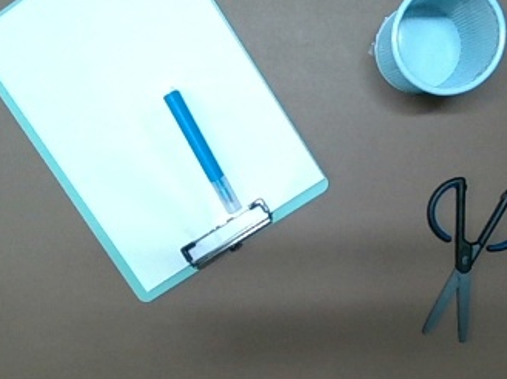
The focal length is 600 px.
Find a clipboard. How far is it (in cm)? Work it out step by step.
Position in the image: (122, 28)
Endpoints: (53, 171), (241, 45)
Apparent span = √((241 − 53)² + (171 − 45)²) = 226 px
Actual span ≈ 22.0 cm
Depth = focal length × actual span / apparent span = 600 × 22.0 / 226 = 58.4 cm
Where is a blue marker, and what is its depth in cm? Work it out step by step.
Position in the image: (177, 105)
Endpoints: (170, 93), (235, 211)
Apparent span = √((235 − 170)² + (211 − 93)²) = 135 px
Actual span ≈ 12.6 cm
Depth = focal length × actual span / apparent span = 600 × 12.6 / 135 = 56.0 cm
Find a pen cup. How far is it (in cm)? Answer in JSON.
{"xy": [441, 45], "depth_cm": 55.1}
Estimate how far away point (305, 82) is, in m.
0.57
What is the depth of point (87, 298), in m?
0.60
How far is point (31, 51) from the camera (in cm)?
56.6
